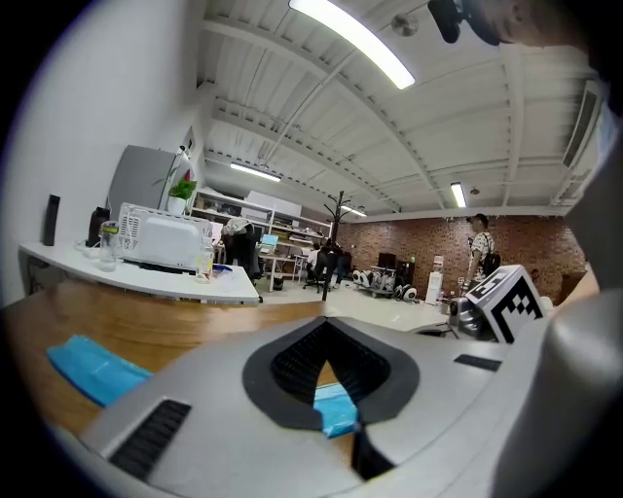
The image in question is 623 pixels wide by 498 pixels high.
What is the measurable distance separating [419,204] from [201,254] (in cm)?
485.6

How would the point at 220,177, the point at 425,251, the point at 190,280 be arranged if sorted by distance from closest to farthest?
the point at 190,280
the point at 220,177
the point at 425,251

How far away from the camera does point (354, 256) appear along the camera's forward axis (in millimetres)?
5255

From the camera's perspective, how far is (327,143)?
90.79 inches

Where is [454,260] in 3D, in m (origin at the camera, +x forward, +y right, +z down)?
(3.133, 3.490, 0.410)

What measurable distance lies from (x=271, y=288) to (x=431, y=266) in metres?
4.092

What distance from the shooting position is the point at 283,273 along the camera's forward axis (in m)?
3.551

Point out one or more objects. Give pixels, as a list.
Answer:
- blue bag (335,413)

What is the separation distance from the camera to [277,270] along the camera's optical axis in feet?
11.729

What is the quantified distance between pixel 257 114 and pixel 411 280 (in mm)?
5148

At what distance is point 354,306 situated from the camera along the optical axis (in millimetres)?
2558

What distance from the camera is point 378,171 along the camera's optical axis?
2.871 m

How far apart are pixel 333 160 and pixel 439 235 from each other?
11.310 ft

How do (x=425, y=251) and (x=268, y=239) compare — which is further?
(x=425, y=251)

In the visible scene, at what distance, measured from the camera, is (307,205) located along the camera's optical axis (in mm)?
4313

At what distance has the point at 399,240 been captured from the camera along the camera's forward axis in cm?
425.0

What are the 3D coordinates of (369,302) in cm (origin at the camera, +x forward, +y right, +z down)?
(296.4, 100.8, 123.0)

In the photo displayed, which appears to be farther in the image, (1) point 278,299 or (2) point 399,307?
(2) point 399,307
